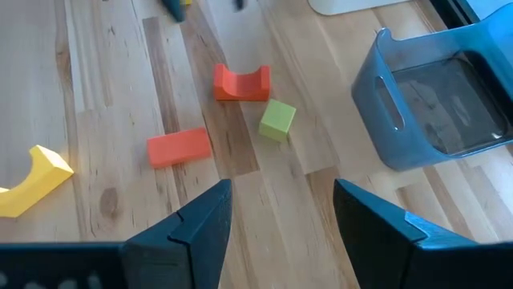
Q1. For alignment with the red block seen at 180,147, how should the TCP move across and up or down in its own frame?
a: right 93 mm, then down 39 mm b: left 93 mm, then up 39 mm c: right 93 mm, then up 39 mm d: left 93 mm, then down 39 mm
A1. d

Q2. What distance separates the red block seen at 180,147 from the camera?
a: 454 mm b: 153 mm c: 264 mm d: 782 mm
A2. c

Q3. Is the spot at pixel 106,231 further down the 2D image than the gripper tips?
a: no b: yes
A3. b

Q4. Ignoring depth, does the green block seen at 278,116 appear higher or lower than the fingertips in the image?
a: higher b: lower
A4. a

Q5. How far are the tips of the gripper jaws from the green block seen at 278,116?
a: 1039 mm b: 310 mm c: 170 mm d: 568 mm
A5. c

